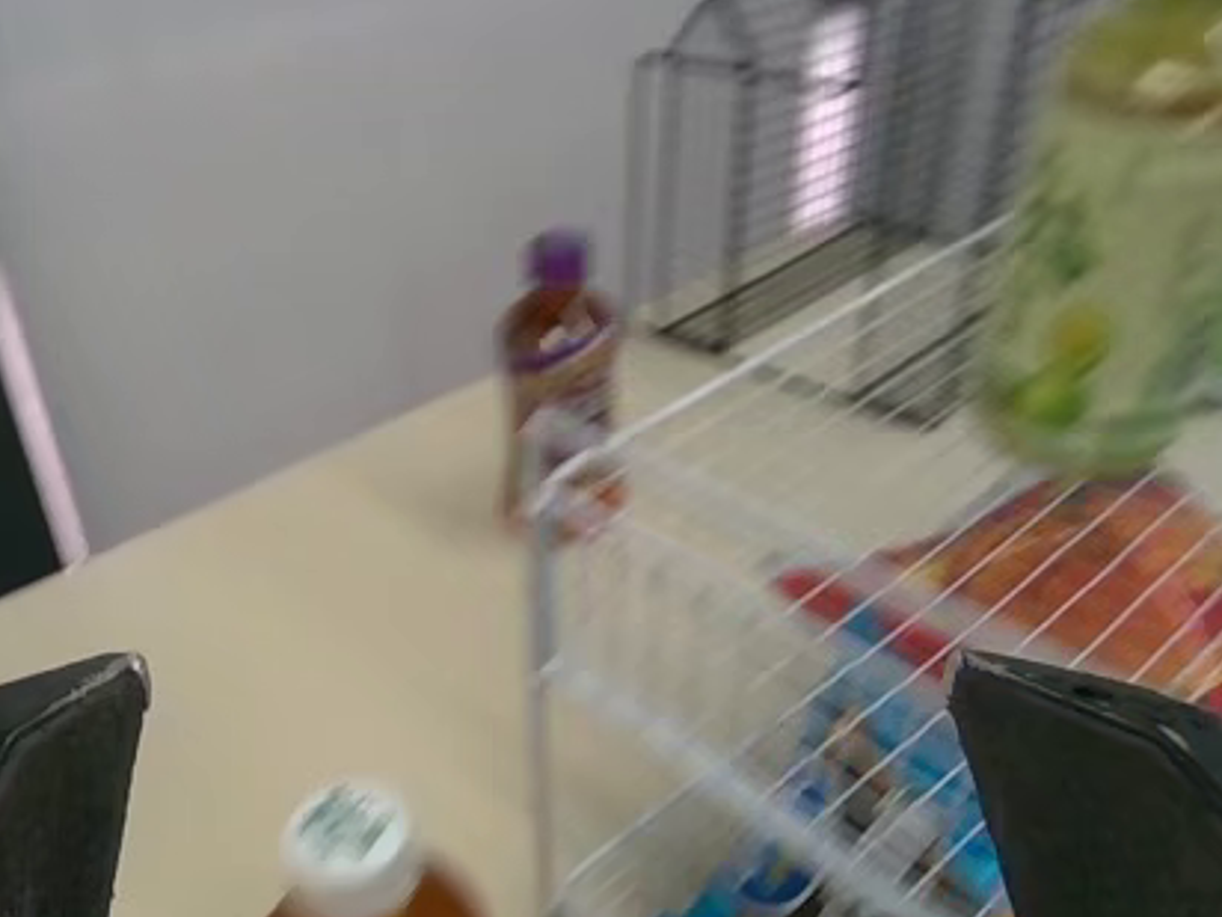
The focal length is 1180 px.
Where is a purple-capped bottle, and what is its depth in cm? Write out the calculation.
Position in the image: (559, 336)
Endpoints: (505, 373), (612, 373)
Span in pixels = 612 − 505 = 107 px
Real span ≈ 5.1 cm
Distance = focal length × real span / span in pixels = 1180 × 5.1 / 107 = 56.2 cm
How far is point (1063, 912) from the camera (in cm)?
8.5
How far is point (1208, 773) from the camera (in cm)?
7.2
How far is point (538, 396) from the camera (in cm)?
56.3
